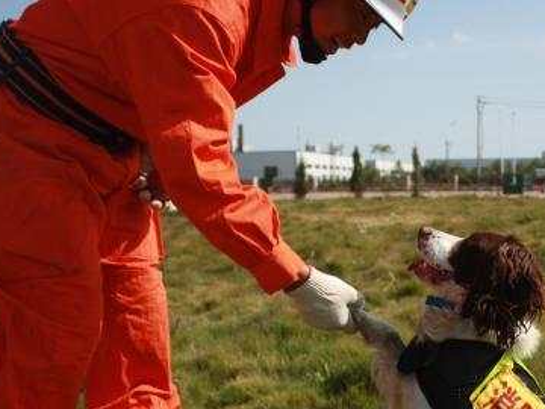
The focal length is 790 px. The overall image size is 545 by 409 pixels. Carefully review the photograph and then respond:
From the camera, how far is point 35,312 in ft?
8.68

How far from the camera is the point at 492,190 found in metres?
52.2

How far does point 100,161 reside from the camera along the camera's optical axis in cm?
280

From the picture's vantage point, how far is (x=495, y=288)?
2801 mm

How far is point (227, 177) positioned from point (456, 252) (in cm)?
104

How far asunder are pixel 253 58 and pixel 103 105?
52cm

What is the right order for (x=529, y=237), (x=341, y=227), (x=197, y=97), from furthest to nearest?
1. (x=341, y=227)
2. (x=529, y=237)
3. (x=197, y=97)

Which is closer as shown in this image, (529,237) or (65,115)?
(65,115)

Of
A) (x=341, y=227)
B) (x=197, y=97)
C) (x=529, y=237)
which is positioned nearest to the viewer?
(x=197, y=97)

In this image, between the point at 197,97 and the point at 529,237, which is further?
the point at 529,237

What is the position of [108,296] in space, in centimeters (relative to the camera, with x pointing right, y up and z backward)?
(-63, -36, -315)

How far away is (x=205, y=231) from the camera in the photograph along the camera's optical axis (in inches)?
94.5

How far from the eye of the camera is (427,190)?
5438cm

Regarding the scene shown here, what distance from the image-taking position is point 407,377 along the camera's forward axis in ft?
9.52

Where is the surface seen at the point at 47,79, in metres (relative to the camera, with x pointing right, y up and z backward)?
(-0.72, 0.40, -2.68)

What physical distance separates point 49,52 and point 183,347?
366cm

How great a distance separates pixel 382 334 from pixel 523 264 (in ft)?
1.94

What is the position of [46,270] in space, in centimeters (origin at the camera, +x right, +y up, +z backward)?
(-72, -21, -263)

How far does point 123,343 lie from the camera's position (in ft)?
10.4

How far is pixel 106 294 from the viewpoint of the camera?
316 centimetres

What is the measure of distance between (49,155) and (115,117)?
0.81ft

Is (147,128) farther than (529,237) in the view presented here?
No

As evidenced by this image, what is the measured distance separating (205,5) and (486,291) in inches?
54.8
